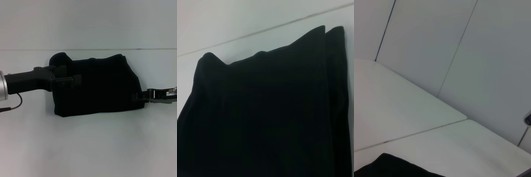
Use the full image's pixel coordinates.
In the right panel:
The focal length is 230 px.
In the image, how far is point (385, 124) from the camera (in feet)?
1.944

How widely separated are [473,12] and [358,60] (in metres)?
0.553

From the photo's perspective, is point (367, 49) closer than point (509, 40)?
No

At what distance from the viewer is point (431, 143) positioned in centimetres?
60.0

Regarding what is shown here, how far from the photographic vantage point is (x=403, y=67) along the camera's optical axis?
3.615 feet

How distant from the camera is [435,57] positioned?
1.021m

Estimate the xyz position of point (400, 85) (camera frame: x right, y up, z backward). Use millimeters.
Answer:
(-175, 13, -967)

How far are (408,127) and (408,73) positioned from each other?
0.503m

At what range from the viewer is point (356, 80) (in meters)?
0.812

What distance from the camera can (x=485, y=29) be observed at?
913mm

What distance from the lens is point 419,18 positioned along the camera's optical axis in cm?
104.6

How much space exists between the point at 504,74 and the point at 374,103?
1.609ft

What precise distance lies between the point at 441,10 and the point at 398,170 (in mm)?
750

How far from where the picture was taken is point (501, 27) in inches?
34.82

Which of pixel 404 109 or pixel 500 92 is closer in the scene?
pixel 404 109

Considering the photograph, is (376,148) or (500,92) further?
(500,92)

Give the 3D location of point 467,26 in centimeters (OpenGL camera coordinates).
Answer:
(10.0, 25.4, -94.9)
